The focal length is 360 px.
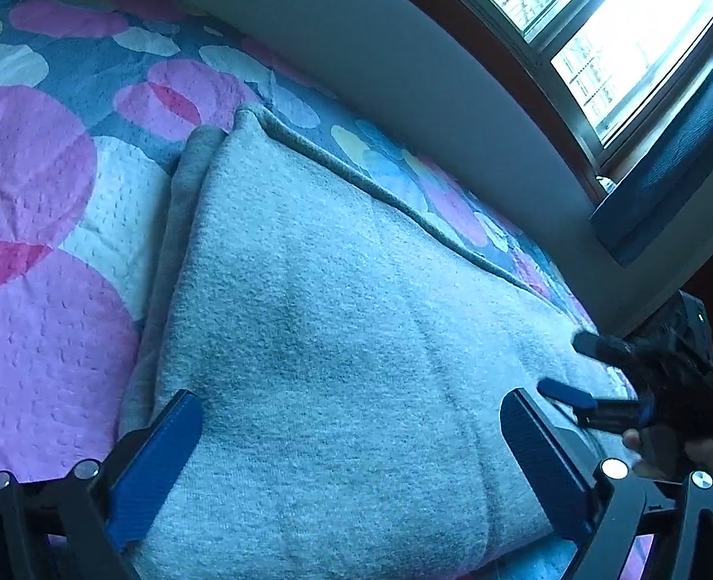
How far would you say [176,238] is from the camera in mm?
141

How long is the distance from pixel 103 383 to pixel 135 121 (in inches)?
7.38

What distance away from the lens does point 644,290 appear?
5.255ft

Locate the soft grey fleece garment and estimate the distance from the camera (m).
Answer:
(329, 358), 0.145 m

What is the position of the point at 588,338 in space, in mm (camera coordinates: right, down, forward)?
(152, 32, 201)

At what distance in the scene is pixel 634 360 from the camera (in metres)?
0.183

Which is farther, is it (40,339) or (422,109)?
(422,109)

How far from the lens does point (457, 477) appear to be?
13.9 cm

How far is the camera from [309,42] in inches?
19.98

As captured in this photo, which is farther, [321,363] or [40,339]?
[321,363]

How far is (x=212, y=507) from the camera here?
0.279ft

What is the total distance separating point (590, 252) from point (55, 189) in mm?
1413

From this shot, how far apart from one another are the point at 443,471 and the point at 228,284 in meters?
0.117

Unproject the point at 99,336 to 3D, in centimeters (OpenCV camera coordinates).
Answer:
(-9.4, 1.7, 10.8)

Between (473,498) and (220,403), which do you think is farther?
(473,498)

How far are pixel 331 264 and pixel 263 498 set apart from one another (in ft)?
0.390

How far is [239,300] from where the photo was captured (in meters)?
0.131

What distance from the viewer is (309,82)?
50.2cm
